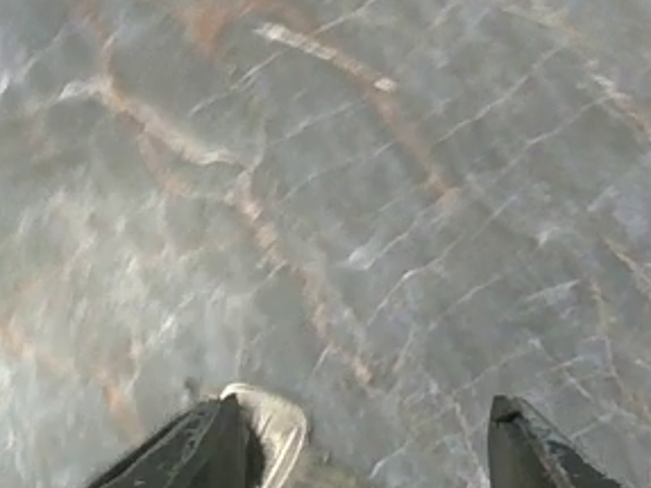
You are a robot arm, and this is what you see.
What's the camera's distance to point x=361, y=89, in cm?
About 22.5 centimeters from the camera.
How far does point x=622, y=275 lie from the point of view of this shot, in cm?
21.6 centimeters from the camera.
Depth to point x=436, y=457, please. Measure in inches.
Around 8.0 inches.
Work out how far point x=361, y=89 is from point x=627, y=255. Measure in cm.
~7.1 centimeters
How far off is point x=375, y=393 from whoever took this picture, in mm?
About 206 millimeters from the camera.
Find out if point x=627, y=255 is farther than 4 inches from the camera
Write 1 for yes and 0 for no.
1
